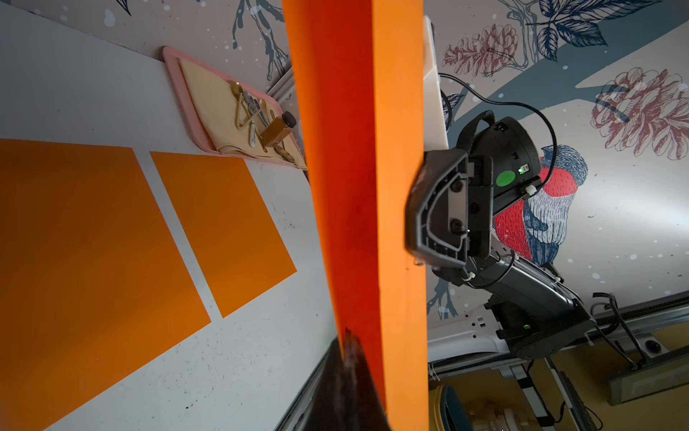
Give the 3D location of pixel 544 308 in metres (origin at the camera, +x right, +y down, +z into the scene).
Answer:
(0.265, 0.121, 0.318)

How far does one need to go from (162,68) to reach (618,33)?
99.9 cm

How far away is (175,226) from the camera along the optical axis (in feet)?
1.306

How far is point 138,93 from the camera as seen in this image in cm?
45.4

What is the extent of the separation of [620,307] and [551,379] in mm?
241

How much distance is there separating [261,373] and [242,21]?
2.465 ft

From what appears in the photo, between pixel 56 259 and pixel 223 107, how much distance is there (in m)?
0.463

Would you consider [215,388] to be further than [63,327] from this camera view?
Yes

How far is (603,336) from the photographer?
1.860ft

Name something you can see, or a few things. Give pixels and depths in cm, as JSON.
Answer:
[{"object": "pink tray", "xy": [186, 93], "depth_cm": 54.3}]

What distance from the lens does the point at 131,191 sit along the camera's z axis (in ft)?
1.208

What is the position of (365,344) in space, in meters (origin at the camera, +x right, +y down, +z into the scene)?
(0.010, 0.058, 0.112)

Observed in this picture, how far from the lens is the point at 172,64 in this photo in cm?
54.7

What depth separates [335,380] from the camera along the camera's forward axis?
0.072 metres

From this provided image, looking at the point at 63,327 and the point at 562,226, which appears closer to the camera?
the point at 63,327

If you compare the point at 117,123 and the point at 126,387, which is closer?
the point at 126,387

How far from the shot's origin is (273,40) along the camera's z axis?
2.379 ft

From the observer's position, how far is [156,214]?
0.383m
